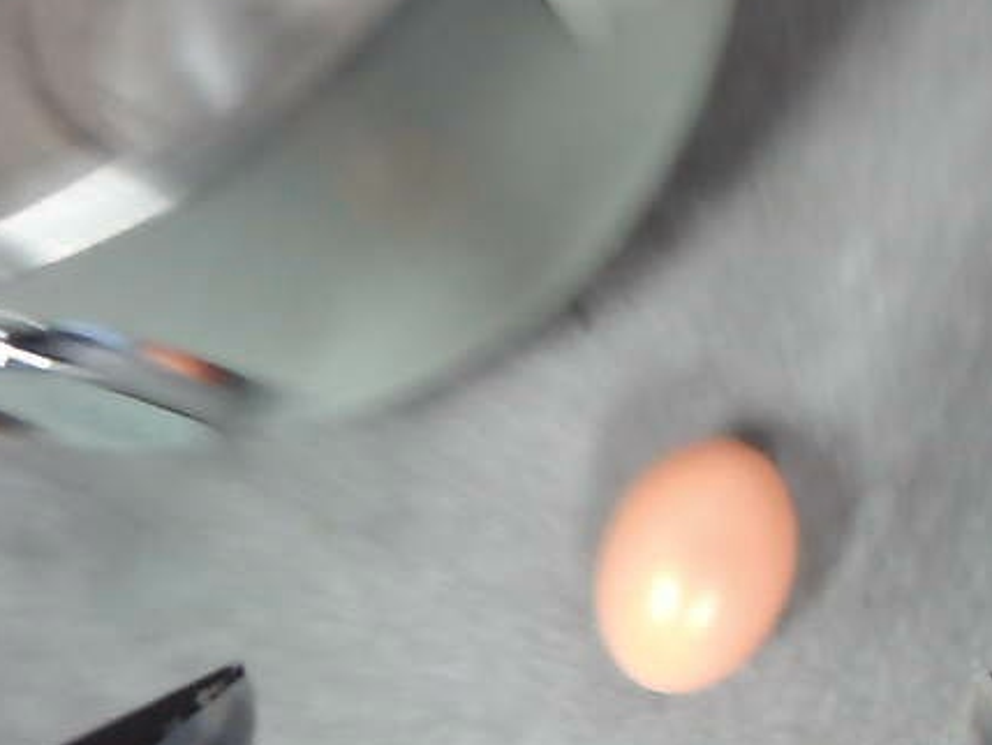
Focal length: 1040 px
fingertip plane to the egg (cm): 9.1
